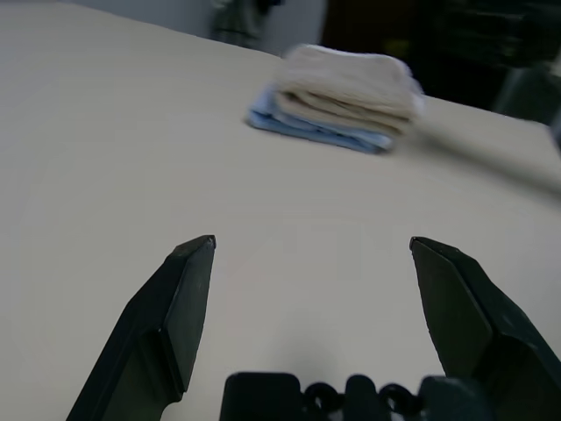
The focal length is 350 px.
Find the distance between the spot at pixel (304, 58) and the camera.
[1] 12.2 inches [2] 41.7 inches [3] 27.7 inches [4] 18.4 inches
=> [4] 18.4 inches
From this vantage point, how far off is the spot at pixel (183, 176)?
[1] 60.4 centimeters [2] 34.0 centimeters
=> [2] 34.0 centimeters
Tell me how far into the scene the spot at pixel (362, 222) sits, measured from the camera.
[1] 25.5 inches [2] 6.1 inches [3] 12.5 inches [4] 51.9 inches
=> [3] 12.5 inches
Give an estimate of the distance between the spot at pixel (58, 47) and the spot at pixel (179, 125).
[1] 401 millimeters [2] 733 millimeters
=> [1] 401 millimeters
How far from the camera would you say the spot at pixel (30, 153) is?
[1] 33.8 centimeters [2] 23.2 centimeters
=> [1] 33.8 centimeters
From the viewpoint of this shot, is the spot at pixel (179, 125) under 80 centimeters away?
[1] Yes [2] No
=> [1] Yes
